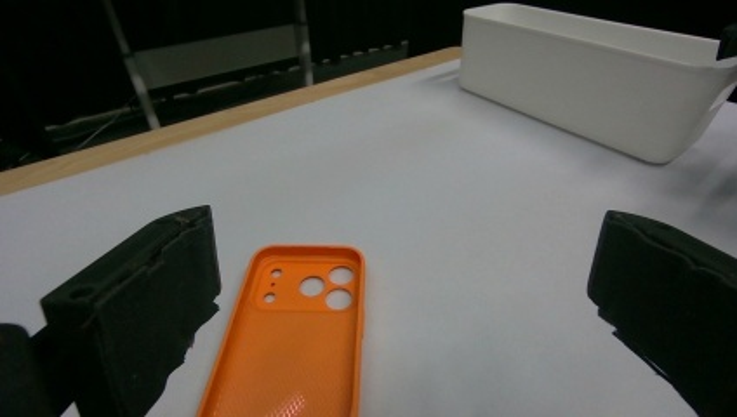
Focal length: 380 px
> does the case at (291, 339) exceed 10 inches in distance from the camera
no
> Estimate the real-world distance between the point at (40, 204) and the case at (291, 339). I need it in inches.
They're about 10.5 inches apart.
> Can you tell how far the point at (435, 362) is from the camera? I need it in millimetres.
It's 206 millimetres away.
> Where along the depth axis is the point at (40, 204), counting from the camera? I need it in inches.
Looks like 12.5 inches.
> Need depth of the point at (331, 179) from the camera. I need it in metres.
0.344 metres, roughly.
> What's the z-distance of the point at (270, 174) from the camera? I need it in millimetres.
About 350 millimetres from the camera.
